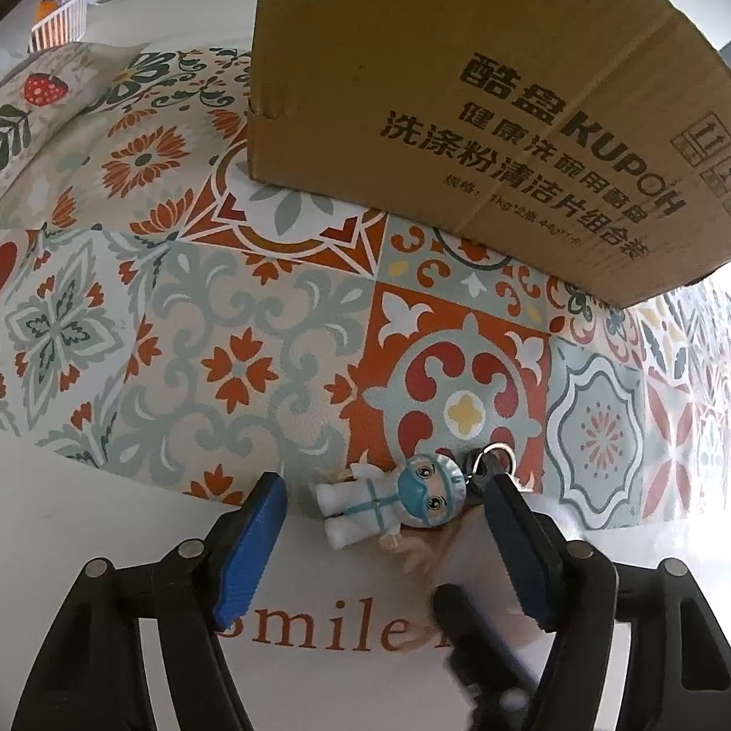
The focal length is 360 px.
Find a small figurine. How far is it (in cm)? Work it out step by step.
Position in the image: (420, 495)
Opposite edges: (322, 513), (466, 492)
Apparent size = sqrt((466 - 322)**2 + (513 - 492)**2) = 146 px
Real size ~ 4.8 cm
Distance = focal length * real size / apparent size = 360 * 4.8 / 146 = 11.8 cm
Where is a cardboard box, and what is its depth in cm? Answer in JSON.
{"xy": [578, 135], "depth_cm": 8.6}
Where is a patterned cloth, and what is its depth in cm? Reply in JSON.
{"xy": [176, 323], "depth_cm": 12.1}
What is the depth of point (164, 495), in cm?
10.8
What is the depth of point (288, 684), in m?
0.105
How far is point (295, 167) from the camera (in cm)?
12.8
